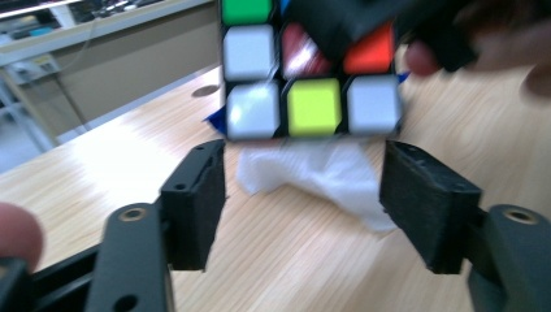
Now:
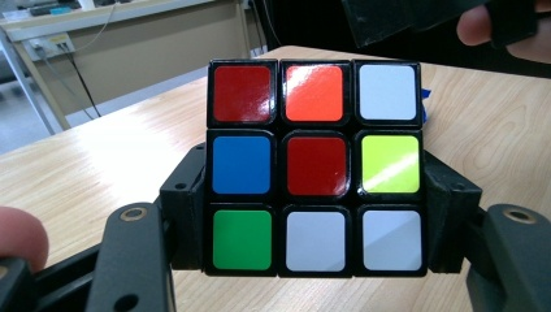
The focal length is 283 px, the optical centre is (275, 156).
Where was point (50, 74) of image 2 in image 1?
[37, 96]
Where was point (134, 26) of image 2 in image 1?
[117, 40]
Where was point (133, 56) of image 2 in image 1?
[119, 70]
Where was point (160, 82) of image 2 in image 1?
[149, 93]
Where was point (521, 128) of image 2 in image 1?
[502, 103]
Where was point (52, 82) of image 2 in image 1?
[40, 104]
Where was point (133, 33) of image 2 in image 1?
[116, 47]
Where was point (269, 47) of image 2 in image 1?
hidden
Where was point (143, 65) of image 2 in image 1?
[130, 78]
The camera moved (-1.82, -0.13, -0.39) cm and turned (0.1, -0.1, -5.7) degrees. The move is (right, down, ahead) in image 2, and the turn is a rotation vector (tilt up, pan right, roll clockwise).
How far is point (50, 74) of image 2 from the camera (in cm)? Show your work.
In image 1: (37, 96)
Lens distortion: small
Corrected for the turn = (37, 96) rotated by (-0.1, 0.1, 5.7) degrees = (45, 73)
Parallax in x = 45 − 50 = -5 px, too small to triangulate
Depth by eye ≈ 123.4 cm
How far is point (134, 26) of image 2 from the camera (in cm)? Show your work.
In image 1: (117, 40)
Lens distortion: small
Corrected for the turn = (117, 40) rotated by (-0.1, 0.1, 5.7) degrees = (130, 26)
Parallax in x = 130 − 134 = -4 px, too small to triangulate
Depth by eye ≈ 137.8 cm
